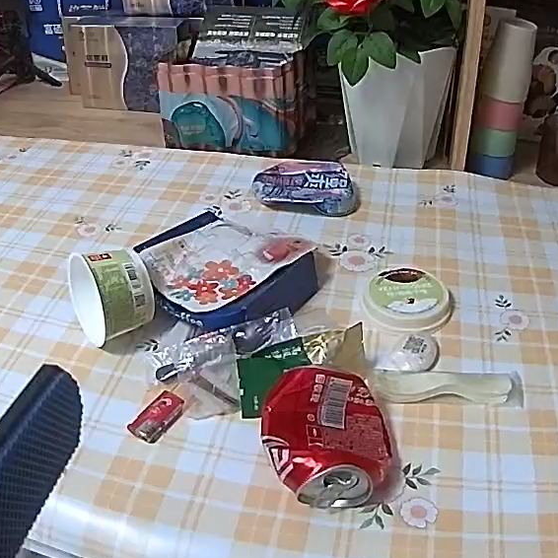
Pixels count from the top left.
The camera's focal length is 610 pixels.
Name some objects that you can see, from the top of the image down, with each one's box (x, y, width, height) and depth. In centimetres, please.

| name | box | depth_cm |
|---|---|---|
| white paper cup | [479, 19, 58, 86] | 77.3 |
| white flower pot | [342, 46, 115, 123] | 82.1 |
| white paper cup | [68, 248, 87, 99] | 48.3 |
| round plastic lid | [359, 267, 94, 67] | 56.2 |
| green packet | [237, 338, 74, 81] | 45.1 |
| crushed red soda can | [261, 367, 133, 142] | 41.1 |
| small red candy wrapper | [128, 390, 57, 54] | 43.9 |

